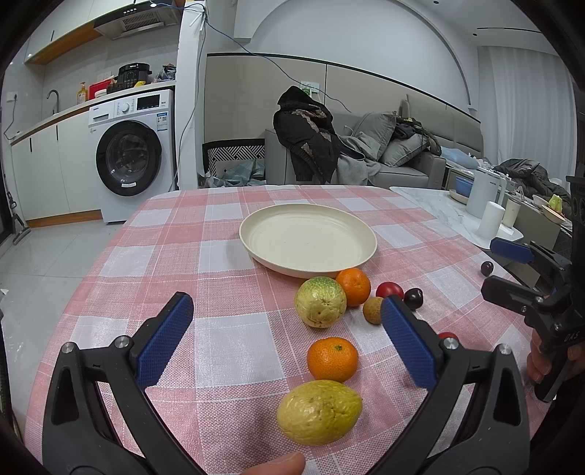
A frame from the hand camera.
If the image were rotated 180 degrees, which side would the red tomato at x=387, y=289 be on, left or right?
left
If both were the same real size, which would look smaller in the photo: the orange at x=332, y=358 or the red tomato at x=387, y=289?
the red tomato
